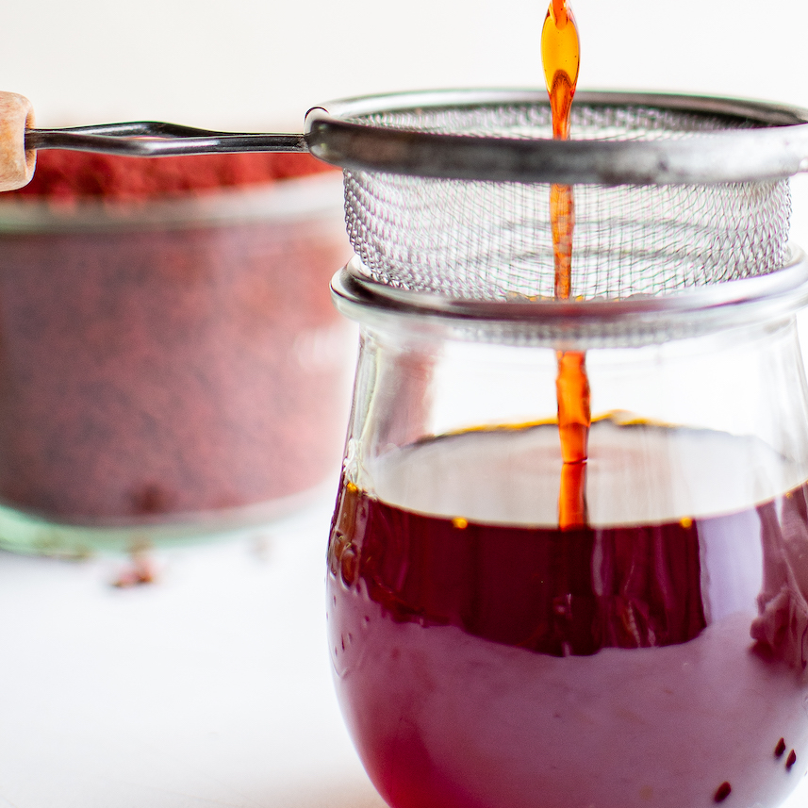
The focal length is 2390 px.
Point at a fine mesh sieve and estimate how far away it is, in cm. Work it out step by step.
Position in the image: (519, 217)
Endpoints: (346, 213), (787, 220)
Apparent size = √((787 − 346)² + (220 − 213)²) = 441 px
Real size ≈ 6.5 cm
Distance = focal length × real size / apparent size = 2390 × 6.5 / 441 = 35.2 cm
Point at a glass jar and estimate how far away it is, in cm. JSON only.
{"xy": [599, 607], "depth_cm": 32.5}
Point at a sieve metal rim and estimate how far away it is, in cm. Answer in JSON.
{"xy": [570, 160], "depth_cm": 32.0}
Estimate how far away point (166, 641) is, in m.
0.434
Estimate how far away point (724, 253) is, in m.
0.353
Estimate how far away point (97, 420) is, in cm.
45.5
